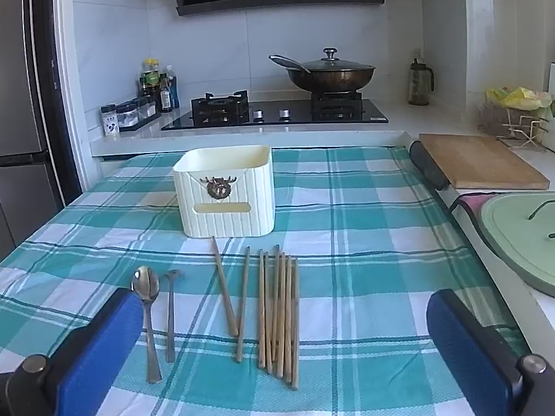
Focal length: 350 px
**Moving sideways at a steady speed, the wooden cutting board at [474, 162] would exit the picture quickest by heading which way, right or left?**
right

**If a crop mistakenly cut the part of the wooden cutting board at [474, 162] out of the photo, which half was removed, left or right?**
right

